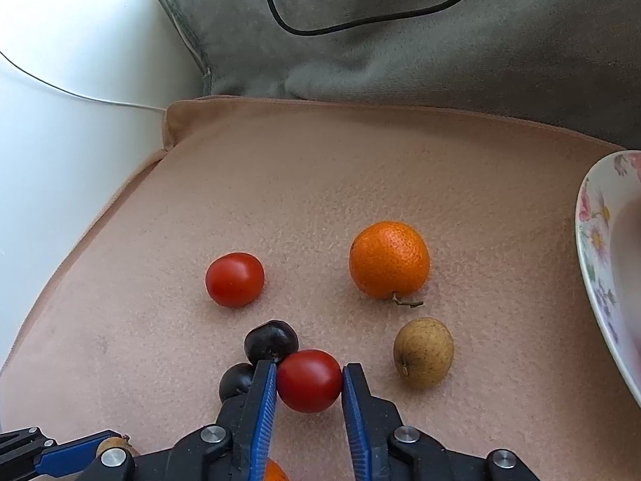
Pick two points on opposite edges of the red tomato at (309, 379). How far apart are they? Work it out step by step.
Physical size ≈ 2.5 cm
Opposite edges: (309, 349), (309, 413)
Size in the image = 413 - 349 = 64 px
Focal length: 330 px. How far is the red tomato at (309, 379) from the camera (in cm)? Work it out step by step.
Depth = focal length · physical size / size in the image = 330 · 2.5 / 64 = 12.9 cm
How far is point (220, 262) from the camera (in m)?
0.177
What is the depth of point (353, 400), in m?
0.098
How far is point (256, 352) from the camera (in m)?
0.145
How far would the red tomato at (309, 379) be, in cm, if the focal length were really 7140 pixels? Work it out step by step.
Depth = focal length · physical size / size in the image = 7140 · 2.5 / 64 = 278.9 cm
